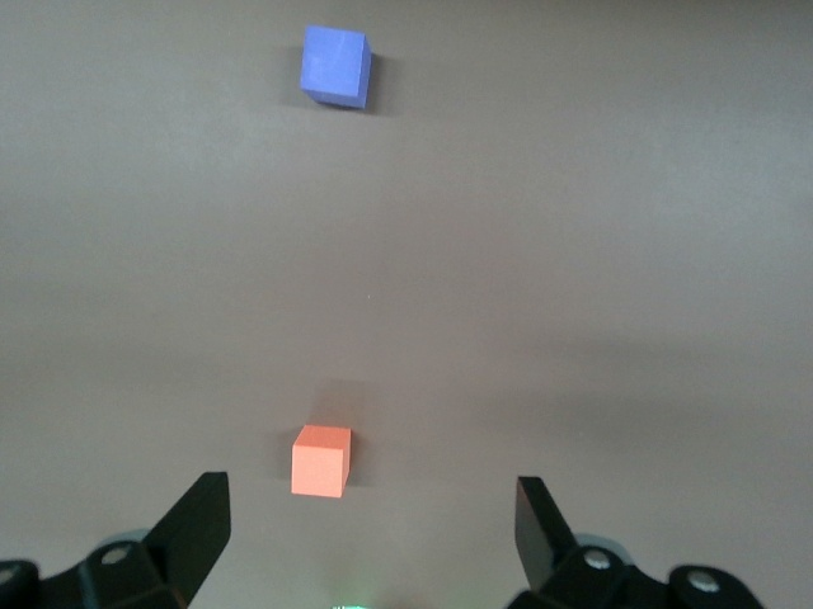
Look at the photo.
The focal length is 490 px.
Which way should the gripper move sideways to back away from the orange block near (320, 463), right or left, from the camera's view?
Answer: right
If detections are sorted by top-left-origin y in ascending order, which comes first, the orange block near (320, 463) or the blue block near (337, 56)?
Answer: the blue block
